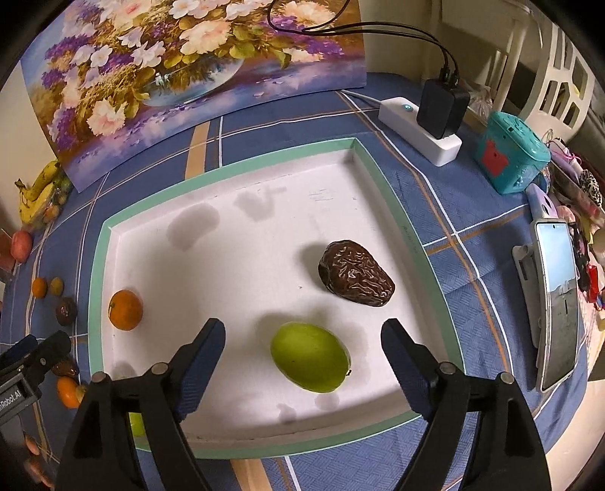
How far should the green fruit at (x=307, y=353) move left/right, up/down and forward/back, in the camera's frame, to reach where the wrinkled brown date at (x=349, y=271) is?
right: 2.7cm, up: 4.4cm, forward: 2.4cm
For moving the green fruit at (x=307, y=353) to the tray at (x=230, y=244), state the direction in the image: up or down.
up
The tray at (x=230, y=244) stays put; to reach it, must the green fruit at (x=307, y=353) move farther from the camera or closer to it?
farther
